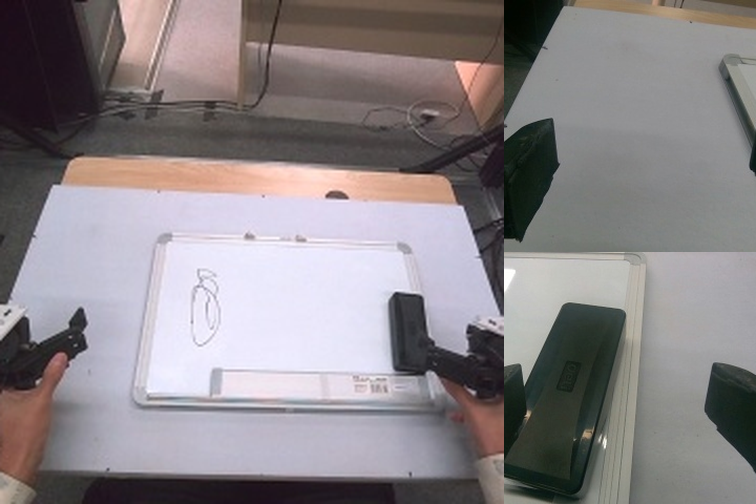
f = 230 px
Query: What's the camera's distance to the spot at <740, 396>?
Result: Roughly 8.5cm
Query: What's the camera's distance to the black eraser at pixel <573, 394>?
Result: Roughly 13.1cm
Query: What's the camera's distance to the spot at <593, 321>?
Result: Roughly 16.1cm
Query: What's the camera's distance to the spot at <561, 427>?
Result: Roughly 12.1cm
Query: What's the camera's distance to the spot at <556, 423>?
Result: Roughly 12.2cm
